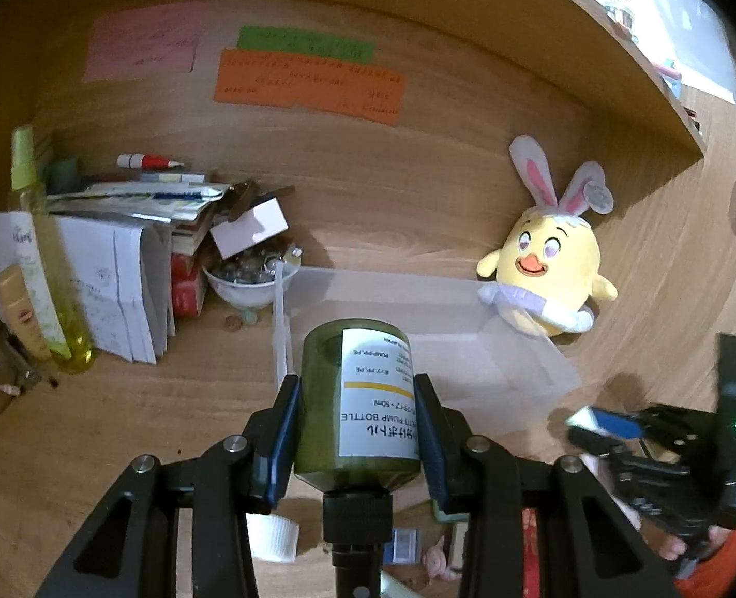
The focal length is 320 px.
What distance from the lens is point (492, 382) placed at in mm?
324

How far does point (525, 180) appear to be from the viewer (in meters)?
0.393

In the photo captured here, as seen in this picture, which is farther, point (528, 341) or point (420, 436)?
point (528, 341)

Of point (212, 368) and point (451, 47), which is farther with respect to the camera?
point (451, 47)

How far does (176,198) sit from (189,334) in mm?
136

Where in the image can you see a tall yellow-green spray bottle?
[43, 259]

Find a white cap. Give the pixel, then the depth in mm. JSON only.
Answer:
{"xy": [275, 538], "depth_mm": 128}

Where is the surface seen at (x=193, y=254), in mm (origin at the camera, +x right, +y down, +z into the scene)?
(-154, -40, 250)

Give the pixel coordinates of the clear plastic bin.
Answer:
[436, 300]

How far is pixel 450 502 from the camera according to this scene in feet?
0.201

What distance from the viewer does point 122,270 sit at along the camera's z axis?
0.597ft

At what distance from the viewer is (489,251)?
47.2 cm

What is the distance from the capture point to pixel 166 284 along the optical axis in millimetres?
243

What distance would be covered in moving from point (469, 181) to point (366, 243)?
0.166 m

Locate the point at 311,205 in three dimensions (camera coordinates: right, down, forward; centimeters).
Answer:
(-6.7, -11.2, 36.3)

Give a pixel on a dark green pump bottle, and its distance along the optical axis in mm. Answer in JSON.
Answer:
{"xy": [358, 409], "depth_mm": 87}

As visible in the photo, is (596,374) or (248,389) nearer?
(248,389)

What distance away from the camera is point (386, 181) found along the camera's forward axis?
370mm

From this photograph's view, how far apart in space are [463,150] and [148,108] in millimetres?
383

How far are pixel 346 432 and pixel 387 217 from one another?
0.348 metres

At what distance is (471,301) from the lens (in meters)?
0.359
